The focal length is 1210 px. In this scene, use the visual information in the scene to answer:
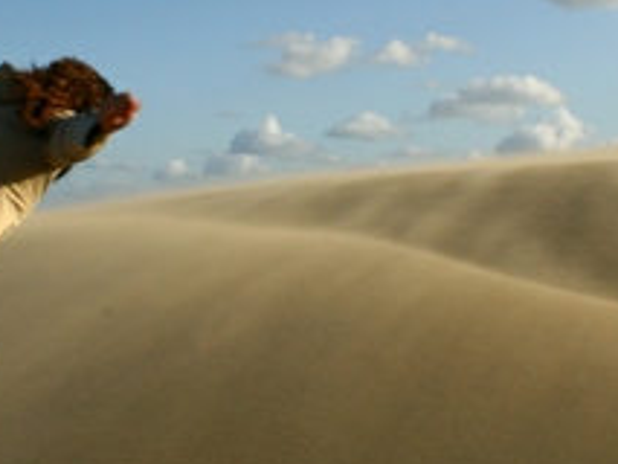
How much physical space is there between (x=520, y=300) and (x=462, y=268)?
2.79 feet

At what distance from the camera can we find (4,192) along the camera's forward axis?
3343mm

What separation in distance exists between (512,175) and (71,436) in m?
5.09

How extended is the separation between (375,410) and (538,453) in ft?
2.08

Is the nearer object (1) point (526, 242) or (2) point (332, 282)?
(2) point (332, 282)

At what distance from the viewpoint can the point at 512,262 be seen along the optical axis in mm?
6569

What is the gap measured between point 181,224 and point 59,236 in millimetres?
879

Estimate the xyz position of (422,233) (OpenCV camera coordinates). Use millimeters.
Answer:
(686, 3, 7450)

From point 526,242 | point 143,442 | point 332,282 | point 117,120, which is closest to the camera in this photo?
point 117,120

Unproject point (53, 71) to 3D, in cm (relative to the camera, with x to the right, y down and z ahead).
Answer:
(-72, -45, 333)

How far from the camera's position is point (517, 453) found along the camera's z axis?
12.3 feet

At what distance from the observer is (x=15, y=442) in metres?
4.27

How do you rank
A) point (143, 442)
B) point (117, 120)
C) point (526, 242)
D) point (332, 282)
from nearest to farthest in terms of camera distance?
point (117, 120) < point (143, 442) < point (332, 282) < point (526, 242)

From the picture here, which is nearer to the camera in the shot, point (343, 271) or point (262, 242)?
point (343, 271)

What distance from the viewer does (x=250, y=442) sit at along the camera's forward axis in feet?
13.2

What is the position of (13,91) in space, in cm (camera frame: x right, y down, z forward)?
(-83, -39, 332)

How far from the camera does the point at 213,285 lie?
5.86 metres

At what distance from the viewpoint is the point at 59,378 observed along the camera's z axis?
4.89 meters

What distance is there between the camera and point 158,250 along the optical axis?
6.89m

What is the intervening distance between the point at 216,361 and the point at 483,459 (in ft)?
4.64

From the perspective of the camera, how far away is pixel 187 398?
4457mm

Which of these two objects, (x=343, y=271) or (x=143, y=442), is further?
(x=343, y=271)

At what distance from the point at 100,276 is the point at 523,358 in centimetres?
264
